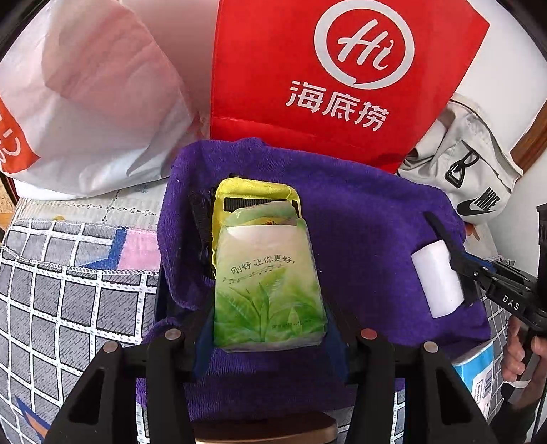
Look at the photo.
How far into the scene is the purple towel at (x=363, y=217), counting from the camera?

22.0 centimetres

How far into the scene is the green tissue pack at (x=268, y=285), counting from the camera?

10.1 centimetres

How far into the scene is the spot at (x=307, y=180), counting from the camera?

21.1 centimetres

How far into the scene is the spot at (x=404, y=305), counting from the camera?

17.9 centimetres

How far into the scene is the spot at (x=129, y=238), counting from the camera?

15.5 centimetres

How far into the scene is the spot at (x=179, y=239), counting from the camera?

13.3 centimetres

